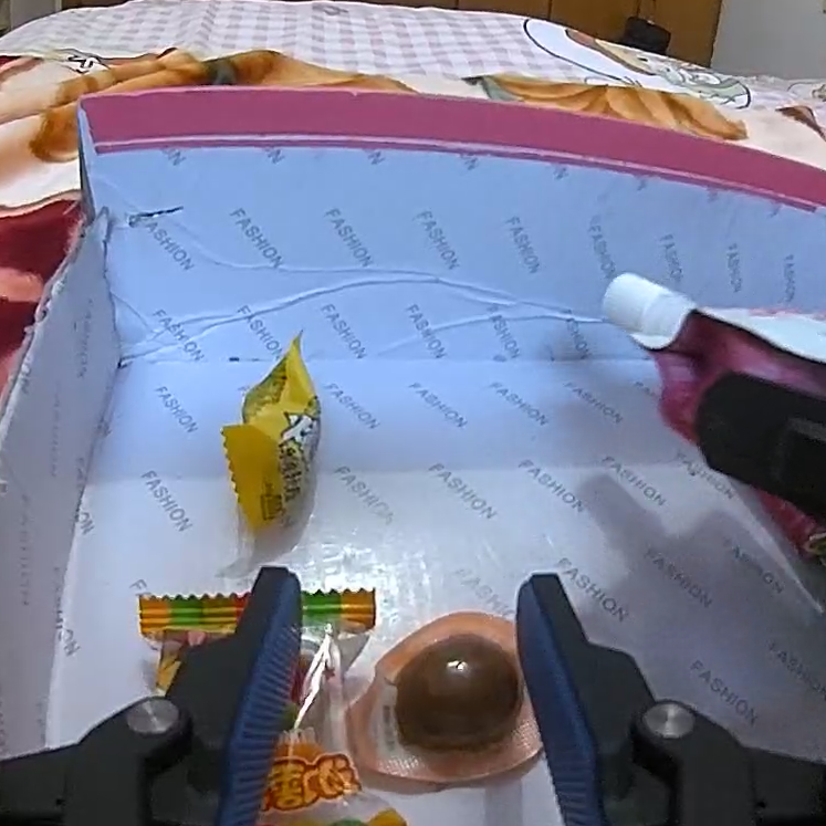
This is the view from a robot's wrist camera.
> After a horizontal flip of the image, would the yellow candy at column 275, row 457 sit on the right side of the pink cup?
yes
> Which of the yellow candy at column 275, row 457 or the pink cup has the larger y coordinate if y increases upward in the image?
the yellow candy
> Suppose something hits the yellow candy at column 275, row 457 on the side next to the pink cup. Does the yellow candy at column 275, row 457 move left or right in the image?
left
